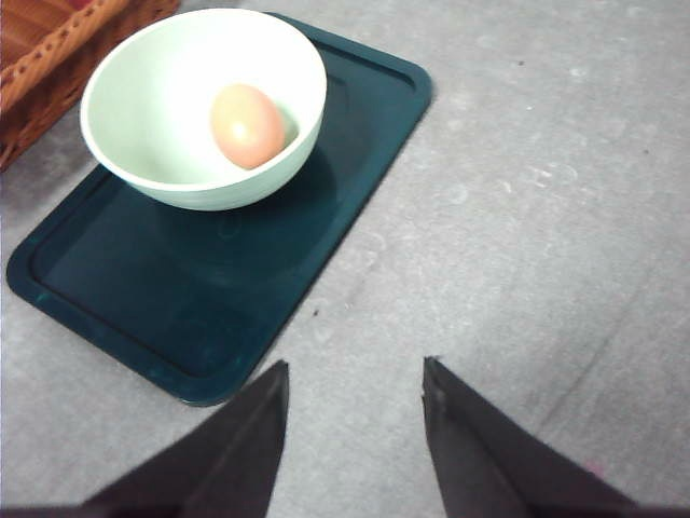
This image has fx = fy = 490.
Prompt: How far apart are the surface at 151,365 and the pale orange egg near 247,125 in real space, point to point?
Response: approx. 14.0 cm

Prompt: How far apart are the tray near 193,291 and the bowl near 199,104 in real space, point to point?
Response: approx. 12.6 cm

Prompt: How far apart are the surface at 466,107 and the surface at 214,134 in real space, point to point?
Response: approx. 17.2 cm

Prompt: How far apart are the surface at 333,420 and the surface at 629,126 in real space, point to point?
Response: approx. 27.2 cm

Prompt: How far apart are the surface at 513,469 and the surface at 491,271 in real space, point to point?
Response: approx. 21.7 cm

